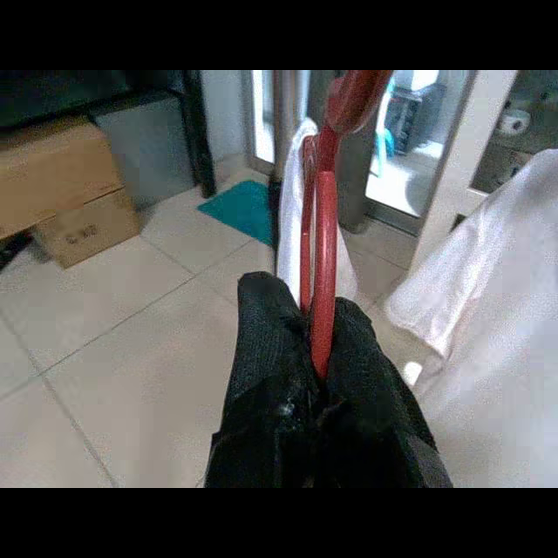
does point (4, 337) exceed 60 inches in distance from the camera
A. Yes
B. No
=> B.
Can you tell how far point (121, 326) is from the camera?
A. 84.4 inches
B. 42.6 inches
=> B.
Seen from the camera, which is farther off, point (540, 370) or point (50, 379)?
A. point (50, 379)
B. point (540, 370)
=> A.
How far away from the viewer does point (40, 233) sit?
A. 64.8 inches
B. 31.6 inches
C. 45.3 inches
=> C.
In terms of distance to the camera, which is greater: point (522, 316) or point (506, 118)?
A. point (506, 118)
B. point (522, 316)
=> A.
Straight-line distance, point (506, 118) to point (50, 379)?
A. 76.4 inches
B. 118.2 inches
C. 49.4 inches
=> C.
